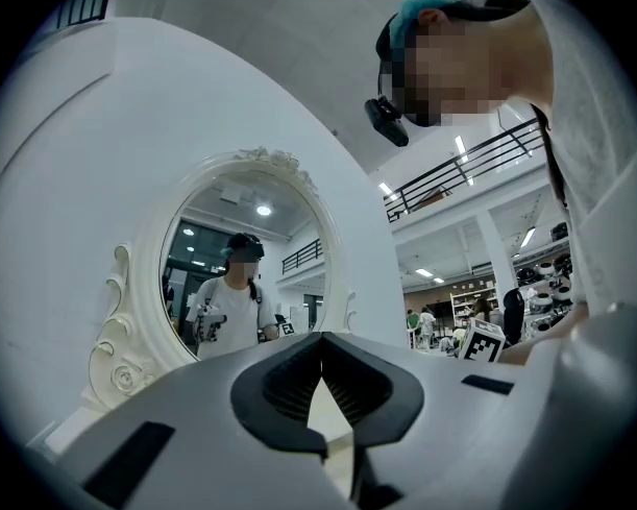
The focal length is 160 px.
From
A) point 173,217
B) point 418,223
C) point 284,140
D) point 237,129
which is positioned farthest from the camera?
point 418,223

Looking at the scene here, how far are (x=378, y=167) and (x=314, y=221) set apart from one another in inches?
196.99

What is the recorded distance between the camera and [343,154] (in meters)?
0.993

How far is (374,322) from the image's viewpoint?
0.595 meters

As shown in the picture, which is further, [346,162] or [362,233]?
[346,162]

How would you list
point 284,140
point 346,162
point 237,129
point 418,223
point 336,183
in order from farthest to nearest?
point 418,223
point 346,162
point 336,183
point 284,140
point 237,129

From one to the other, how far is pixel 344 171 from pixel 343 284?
71.3 cm

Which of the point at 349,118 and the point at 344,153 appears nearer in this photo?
the point at 344,153

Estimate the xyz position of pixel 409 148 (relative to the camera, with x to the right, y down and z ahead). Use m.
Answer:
(2.621, -3.073, 3.652)

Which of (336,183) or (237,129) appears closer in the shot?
(237,129)

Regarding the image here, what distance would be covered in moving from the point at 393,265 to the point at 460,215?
9.068 ft

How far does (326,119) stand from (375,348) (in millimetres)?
4909

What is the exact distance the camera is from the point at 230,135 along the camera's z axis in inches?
15.79

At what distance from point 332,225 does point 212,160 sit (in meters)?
0.421

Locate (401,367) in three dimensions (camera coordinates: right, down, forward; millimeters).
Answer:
(39, 52, 59)

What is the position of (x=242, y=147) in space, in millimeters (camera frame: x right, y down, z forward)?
(-246, -347, 420)

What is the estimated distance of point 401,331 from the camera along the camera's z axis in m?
0.793

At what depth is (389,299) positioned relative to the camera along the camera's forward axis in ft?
2.500

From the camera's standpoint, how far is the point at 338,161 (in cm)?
87.7

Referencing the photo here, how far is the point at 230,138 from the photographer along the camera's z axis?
15.65 inches

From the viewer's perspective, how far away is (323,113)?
10.617ft

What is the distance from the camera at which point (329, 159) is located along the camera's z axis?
802mm

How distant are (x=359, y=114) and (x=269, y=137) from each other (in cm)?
429.7
